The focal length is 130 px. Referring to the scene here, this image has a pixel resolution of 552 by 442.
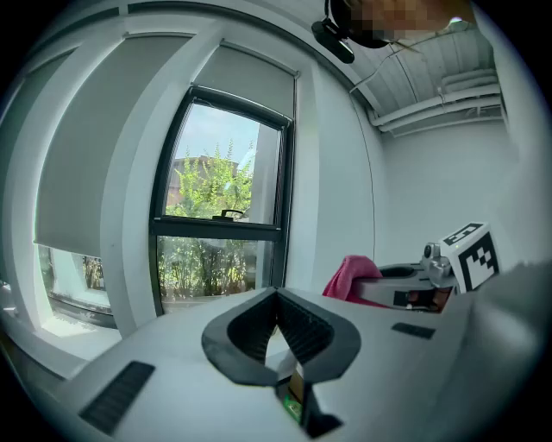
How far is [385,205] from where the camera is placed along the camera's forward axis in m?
1.163

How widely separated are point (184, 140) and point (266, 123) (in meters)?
0.553

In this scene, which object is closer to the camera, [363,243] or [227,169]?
[227,169]

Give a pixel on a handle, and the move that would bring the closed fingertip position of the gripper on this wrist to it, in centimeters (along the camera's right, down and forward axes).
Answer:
(224, 217), offset (-28.9, -9.1, 59.9)

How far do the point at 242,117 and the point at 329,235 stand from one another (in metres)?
0.969

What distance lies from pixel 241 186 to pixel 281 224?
0.352 m

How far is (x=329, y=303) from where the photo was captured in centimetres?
7.1

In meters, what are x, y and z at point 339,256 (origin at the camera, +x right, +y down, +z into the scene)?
(0.390, 0.199, 0.720)

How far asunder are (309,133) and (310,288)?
0.901m

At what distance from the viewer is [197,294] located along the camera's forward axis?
2.291 ft

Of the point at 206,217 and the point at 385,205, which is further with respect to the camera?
the point at 385,205

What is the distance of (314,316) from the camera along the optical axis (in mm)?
60

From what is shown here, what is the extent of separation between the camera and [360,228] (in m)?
0.852

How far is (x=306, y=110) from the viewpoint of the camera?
714 millimetres

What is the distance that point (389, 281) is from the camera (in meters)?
0.117

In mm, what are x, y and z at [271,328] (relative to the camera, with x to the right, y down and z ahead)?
(-2, 85, 89)

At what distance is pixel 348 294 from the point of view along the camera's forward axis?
0.147 metres

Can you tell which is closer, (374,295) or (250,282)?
(374,295)
